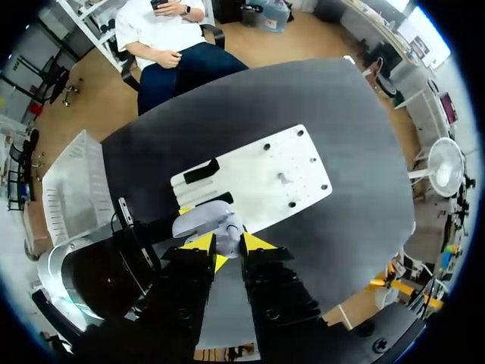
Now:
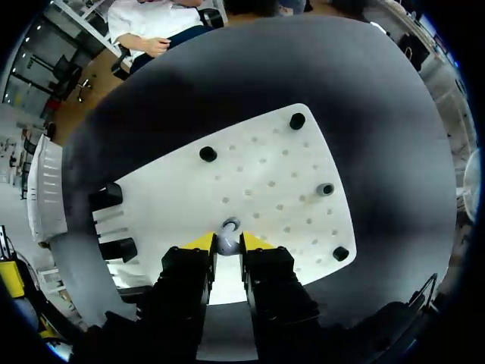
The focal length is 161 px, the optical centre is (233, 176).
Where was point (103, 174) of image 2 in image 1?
[182, 160]
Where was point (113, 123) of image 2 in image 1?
[185, 126]
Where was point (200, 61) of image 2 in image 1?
[247, 95]
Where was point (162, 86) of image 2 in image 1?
[226, 106]
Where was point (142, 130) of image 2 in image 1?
[219, 132]
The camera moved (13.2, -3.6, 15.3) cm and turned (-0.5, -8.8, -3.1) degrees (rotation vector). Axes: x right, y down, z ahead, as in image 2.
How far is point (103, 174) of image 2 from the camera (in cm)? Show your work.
Match in image 1: (182, 160)
Lens distortion: too large to triangulate
Estimated depth ≈ 17.2 cm
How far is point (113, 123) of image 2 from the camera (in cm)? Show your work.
Match in image 1: (185, 126)
Lens distortion: too large to triangulate
Estimated depth ≈ 17.9 cm
